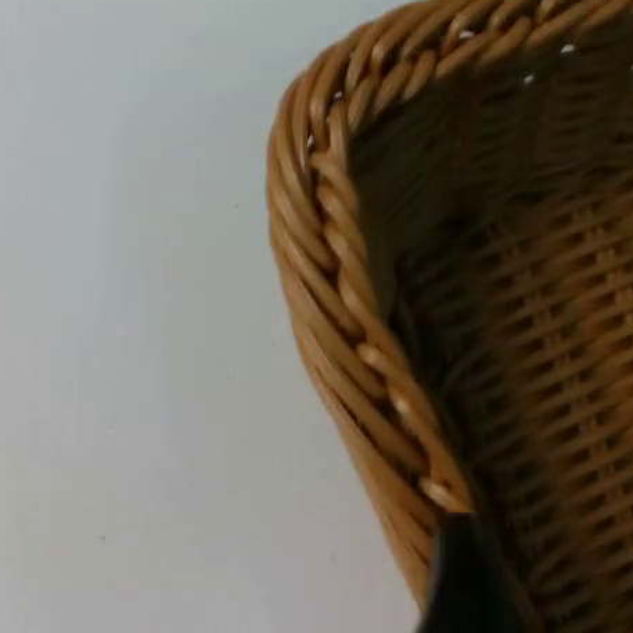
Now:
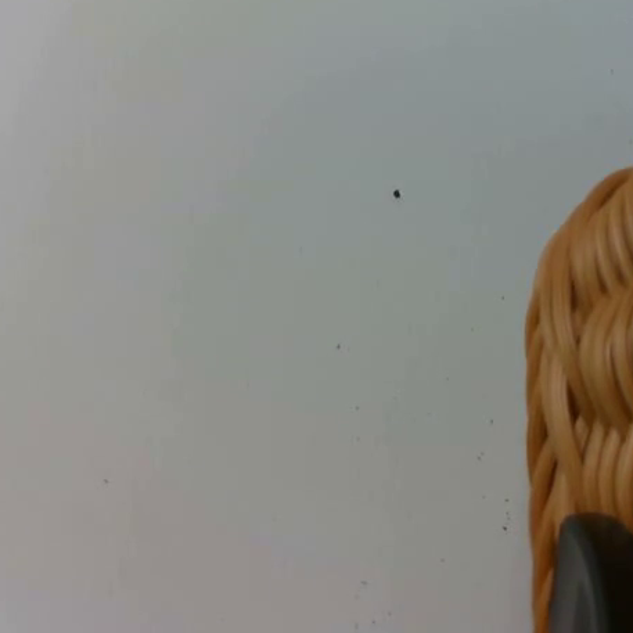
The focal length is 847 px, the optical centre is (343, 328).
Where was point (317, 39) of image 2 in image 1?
out of view
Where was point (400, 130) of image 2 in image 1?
[321, 8]
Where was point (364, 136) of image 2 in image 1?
[280, 31]
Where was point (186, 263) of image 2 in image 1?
[119, 258]
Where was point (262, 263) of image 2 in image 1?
[206, 225]
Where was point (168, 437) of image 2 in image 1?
[162, 455]
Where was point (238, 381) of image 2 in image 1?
[223, 367]
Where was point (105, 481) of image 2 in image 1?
[111, 525]
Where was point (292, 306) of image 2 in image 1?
[258, 261]
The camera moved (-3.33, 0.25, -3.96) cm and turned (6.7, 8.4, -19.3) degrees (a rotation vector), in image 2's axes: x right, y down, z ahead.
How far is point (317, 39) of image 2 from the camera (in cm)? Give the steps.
Same point in image 1: out of view, so can't triangulate
Estimated depth ≈ 26.5 cm
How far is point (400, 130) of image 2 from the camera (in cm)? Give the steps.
Same point in image 1: (321, 8)
Lens distortion: small
With the camera's turn undone = (321, 8) rotated by (-6.7, -8.4, 19.3) degrees = (289, 104)
Disparity in x = 289 - 400 = -111 px
Pixels from centre = 289 - 343 = -54 px
Depth = (focal length * move right - pixels from centre * move ahead) / disparity = (847 * (-3.33) - (-54) * (-3.96)) / (-111) = (-2820.51 - 213.84) / (-111) = -3034.35 / (-111) = 27.3 cm
